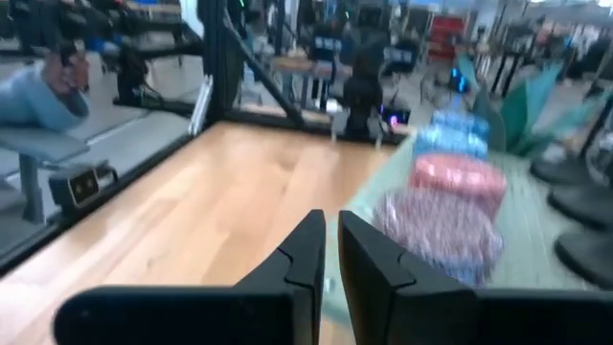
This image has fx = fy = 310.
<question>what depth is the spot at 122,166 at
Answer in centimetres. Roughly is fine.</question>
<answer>around 52 centimetres</answer>
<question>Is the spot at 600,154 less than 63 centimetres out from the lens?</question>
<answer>yes</answer>
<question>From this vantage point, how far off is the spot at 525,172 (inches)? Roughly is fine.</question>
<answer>around 13 inches</answer>
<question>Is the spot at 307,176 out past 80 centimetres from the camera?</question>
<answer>no</answer>
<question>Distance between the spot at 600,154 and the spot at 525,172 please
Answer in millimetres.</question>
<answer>around 62 millimetres</answer>
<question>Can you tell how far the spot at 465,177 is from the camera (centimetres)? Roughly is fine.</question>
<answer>around 20 centimetres</answer>
